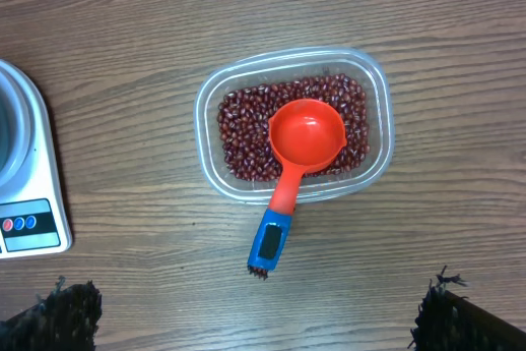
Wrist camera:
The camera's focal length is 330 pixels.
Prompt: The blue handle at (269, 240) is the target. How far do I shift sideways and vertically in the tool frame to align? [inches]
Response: Go 0.2 in to the right and 3.0 in down.

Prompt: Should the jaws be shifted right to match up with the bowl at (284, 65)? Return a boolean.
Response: true

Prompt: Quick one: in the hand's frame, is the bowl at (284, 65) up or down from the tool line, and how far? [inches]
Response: In the tool frame, the vertical correction needed to align with the bowl at (284, 65) is 1.8 in up.

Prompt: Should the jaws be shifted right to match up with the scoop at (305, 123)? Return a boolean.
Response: true

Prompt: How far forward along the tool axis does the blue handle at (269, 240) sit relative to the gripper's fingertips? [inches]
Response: Still 5.6 in.

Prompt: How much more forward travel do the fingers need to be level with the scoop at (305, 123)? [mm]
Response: That'd be 211 mm.

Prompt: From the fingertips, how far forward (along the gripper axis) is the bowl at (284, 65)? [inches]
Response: 8.3 in in the pointing direction.

